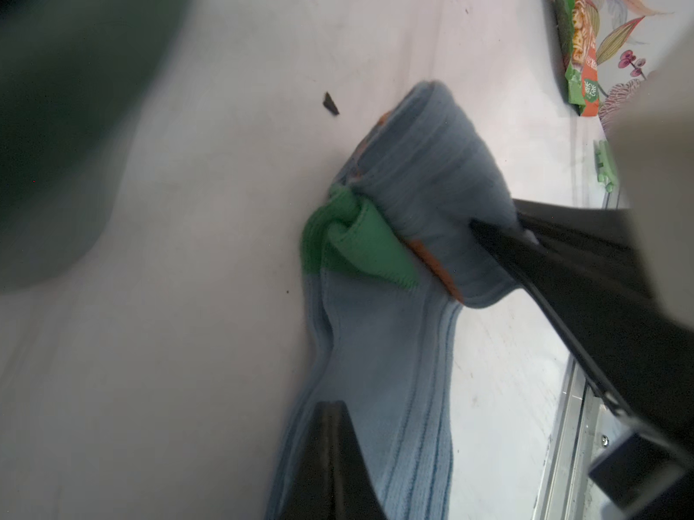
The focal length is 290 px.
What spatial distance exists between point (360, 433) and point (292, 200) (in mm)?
91

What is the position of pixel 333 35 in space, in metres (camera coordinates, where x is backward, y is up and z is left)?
(-0.136, 0.100, 0.007)

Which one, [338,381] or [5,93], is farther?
[338,381]

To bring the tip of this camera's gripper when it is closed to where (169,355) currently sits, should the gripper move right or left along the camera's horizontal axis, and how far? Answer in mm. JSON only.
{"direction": "left", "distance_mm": 46}

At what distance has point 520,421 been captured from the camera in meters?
0.201

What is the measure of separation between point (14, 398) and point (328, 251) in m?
0.091

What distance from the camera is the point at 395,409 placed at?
13.0 cm

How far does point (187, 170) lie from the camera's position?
0.298 ft

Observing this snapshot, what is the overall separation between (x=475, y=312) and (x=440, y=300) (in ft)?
0.147

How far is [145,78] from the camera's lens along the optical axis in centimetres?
8.6

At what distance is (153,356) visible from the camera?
0.081 m

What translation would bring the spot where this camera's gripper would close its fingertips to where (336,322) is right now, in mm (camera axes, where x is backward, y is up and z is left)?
(-20, 26, -1)

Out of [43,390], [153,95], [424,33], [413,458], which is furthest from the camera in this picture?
[424,33]

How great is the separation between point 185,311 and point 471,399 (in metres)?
0.158

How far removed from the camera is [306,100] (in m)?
0.122

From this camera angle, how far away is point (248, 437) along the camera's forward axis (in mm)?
95

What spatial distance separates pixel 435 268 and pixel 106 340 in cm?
12.4

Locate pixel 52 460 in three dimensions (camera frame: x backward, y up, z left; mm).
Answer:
(-67, -45, 70)

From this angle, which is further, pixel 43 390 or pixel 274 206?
pixel 274 206

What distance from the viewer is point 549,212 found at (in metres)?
0.102

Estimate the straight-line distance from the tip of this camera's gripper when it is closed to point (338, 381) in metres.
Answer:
0.020

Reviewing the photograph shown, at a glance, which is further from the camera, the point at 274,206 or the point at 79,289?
the point at 274,206

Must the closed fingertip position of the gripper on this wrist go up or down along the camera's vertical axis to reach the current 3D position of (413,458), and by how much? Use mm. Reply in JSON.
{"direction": "down", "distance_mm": 34}

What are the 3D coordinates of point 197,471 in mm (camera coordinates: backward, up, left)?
(-85, -58, 44)

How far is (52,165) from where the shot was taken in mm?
71

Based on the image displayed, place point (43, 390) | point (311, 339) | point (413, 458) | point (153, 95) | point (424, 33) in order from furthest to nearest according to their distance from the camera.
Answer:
1. point (424, 33)
2. point (413, 458)
3. point (311, 339)
4. point (153, 95)
5. point (43, 390)

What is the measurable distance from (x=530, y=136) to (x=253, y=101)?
0.261 metres
